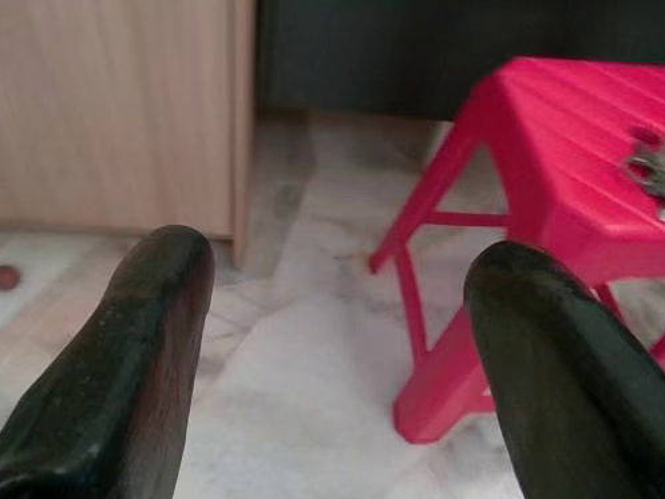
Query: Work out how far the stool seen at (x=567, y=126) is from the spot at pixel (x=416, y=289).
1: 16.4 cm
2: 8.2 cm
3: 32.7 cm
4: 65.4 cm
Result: 3
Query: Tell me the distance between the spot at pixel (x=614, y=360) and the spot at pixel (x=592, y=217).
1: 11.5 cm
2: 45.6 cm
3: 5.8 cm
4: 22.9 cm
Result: 2
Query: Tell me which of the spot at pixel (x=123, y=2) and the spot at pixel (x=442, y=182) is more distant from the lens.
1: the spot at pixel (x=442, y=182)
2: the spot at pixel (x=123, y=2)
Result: 1
